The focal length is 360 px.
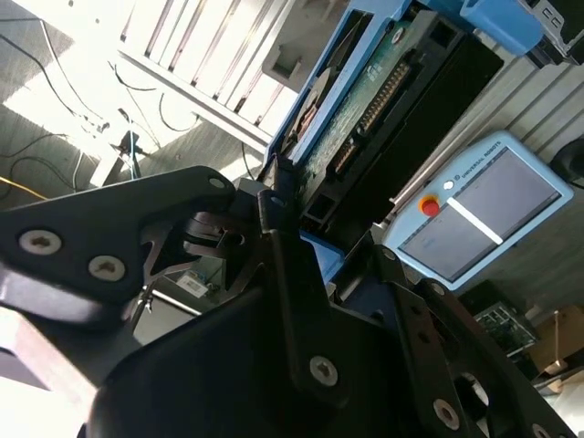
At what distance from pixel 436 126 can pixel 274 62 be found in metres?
0.48

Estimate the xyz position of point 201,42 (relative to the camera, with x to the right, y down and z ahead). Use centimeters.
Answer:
(-13.7, -26.8, 55.2)

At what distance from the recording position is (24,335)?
2.51 inches

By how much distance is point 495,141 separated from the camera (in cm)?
59.5

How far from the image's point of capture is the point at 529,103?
59.5cm

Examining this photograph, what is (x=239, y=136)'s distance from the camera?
62.8 centimetres

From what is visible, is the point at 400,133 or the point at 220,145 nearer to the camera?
the point at 400,133

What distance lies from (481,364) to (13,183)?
6.558 ft

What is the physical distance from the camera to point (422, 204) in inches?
25.88

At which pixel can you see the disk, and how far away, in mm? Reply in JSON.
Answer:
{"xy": [388, 78], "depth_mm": 108}

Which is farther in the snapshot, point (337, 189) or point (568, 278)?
point (568, 278)

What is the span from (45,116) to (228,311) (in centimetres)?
175.6

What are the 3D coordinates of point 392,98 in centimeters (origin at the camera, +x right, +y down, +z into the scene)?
(3.0, -3.5, 10.7)

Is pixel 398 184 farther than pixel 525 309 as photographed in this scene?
No

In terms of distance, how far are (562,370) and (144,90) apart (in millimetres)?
2474

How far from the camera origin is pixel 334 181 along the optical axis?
4.74 inches

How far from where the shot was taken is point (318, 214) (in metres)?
0.13

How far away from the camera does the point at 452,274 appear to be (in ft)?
2.46
